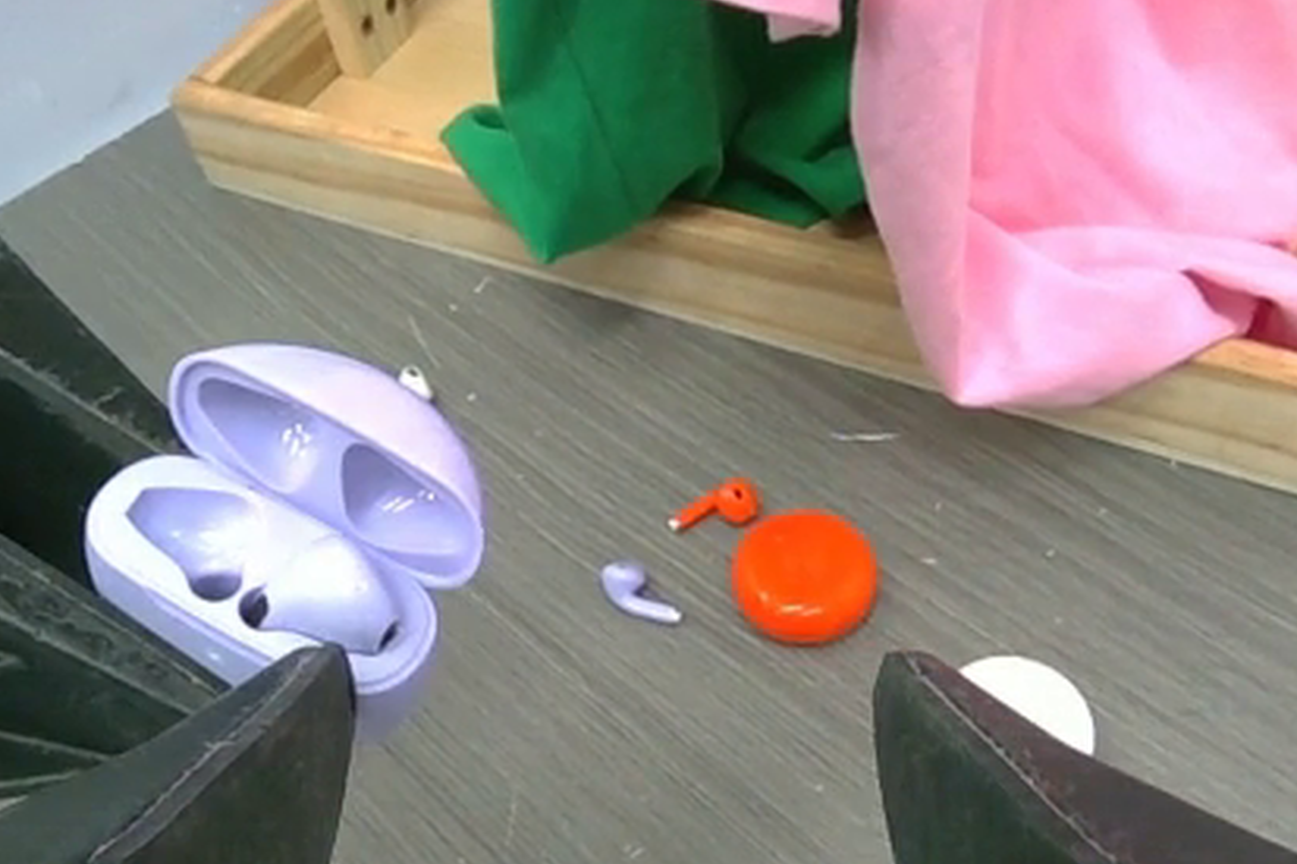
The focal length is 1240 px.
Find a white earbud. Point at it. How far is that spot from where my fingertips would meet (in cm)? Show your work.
Where the fingertips would meet: pixel (608, 677), depth ≈ 14.9 cm
White earbud: pixel (325, 595), depth ≈ 15.4 cm
Forward = object depth − fingertip depth = 15.4 − 14.9 = 0.5 cm
Right of the fingertips ≈ -3.5 cm
Down from the fingertips ≈ -1.0 cm
Total distance = √(forward² + right² + down²) = √(0.5² + (-3.5)² + (-1.0)²) = 3.7 cm
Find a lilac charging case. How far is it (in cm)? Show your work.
Pixel: (312, 444)
Edges: (224, 676), (359, 362)
Span in pixels = √((359 − 224)² + (676 − 362)²) = 342 px
Real span ≈ 4.4 cm
Depth = focal length × real span ÷ span in pixels = 1240 × 4.4 ÷ 342 = 16.0 cm
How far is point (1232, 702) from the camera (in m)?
0.392
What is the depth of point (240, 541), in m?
0.161
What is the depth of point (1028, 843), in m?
0.093
